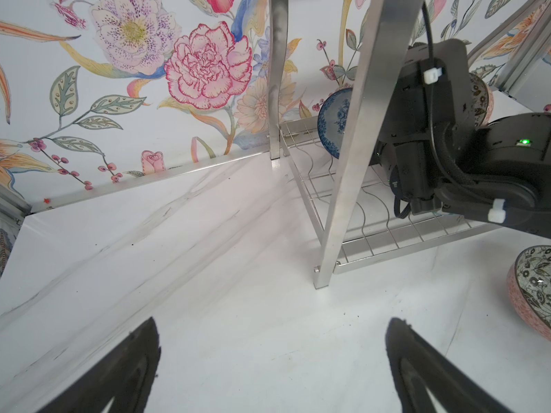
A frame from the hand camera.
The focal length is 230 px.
Camera distance of the spot at (78, 325)? Report lengths in cm.
32.9

Give the 3D distance separating the spot at (78, 325) and the spot at (242, 186). Report lengths in cm.
31.6

I'd like to know which is nearer the camera: the spot at (316, 334) or the spot at (530, 26).
spot at (316, 334)

Compare the depth of the spot at (50, 40) and the spot at (263, 93). Which is farther?
spot at (263, 93)

Work out how far the spot at (263, 93) is from the spot at (530, 26). Report lengths in cm.
64.8

